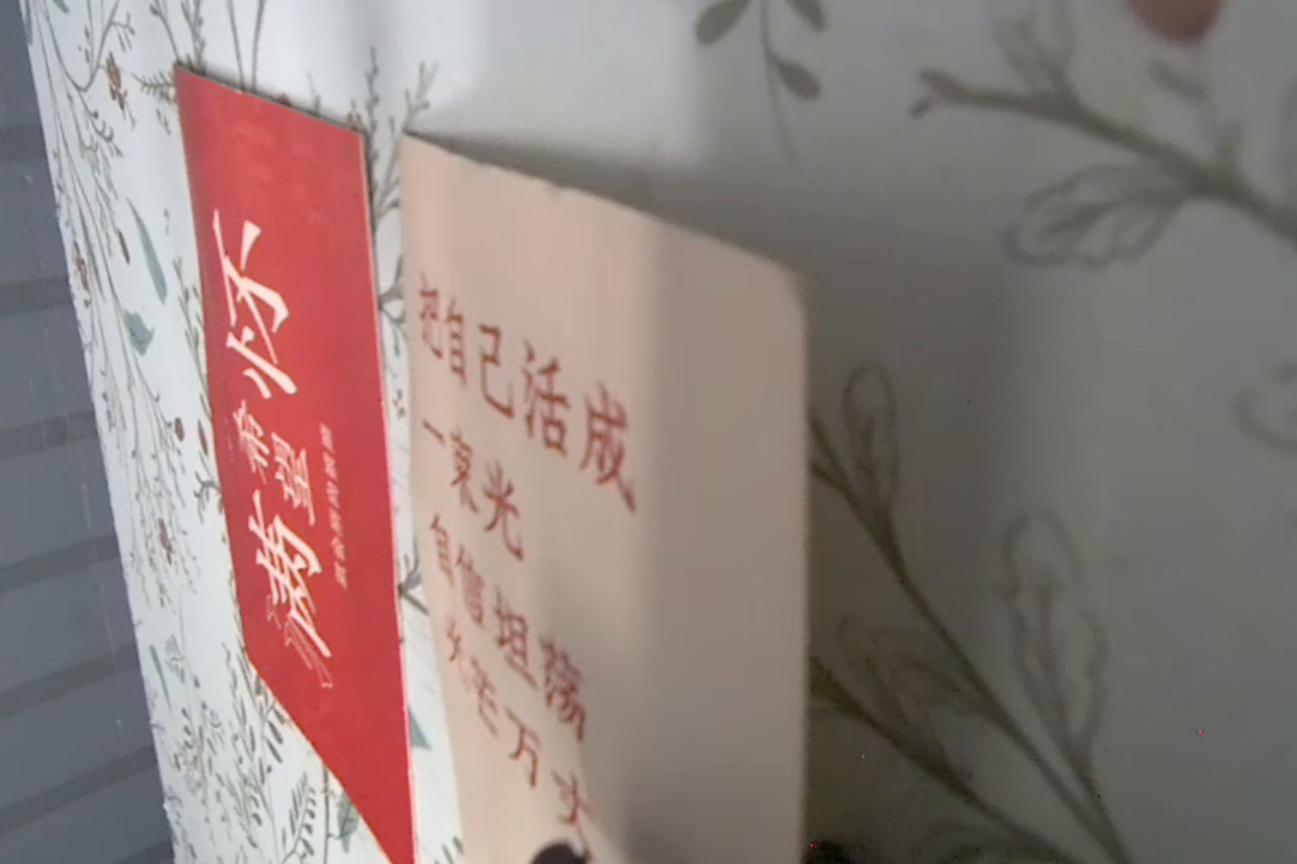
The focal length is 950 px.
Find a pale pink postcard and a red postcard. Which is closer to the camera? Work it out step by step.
Pale pink postcard: at (606, 334), depth ≈ 9.5 cm
Red postcard: at (278, 165), depth ≈ 16.3 cm
Depths: 9.5 < 16.3
Closer to the camera: pale pink postcard
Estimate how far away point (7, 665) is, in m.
0.404
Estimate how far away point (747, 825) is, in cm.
8.9
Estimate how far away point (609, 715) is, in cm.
10.6
